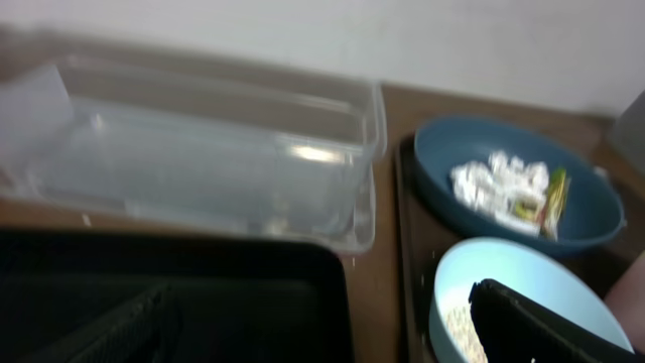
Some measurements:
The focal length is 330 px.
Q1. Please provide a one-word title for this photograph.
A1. Containers

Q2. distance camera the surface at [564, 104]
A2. Its depth is about 60.4 centimetres.

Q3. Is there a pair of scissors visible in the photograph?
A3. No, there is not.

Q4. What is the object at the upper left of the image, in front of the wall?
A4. A clear plastic container

